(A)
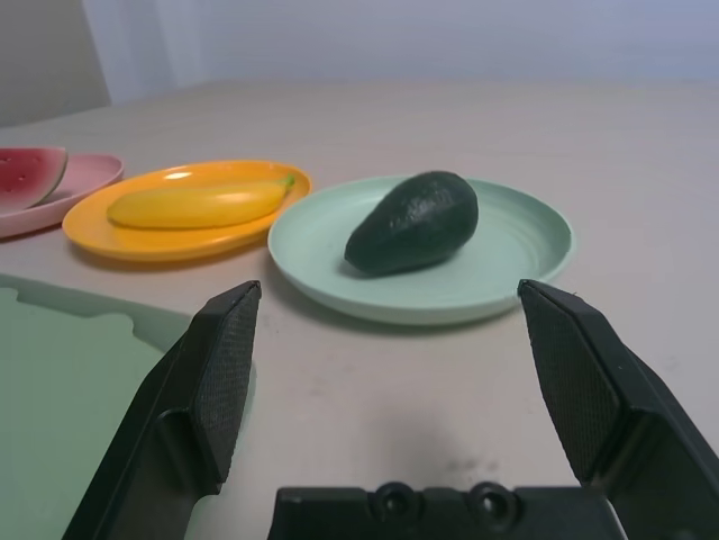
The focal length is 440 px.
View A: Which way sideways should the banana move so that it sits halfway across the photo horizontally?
right

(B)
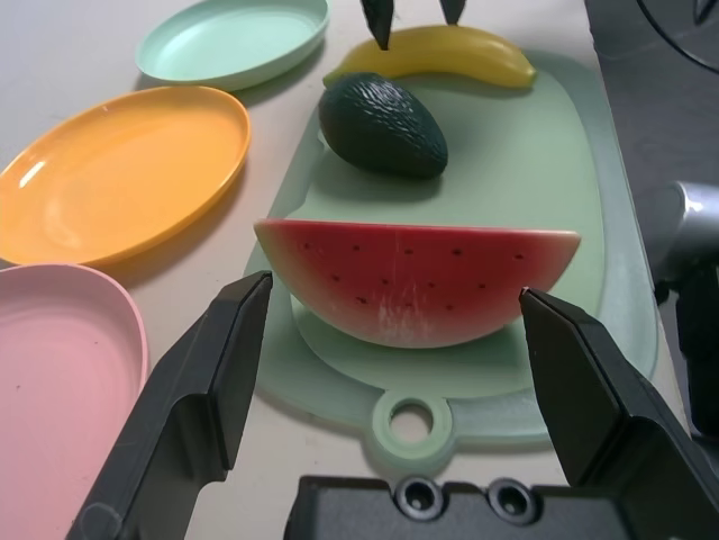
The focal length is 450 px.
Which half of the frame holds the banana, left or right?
right

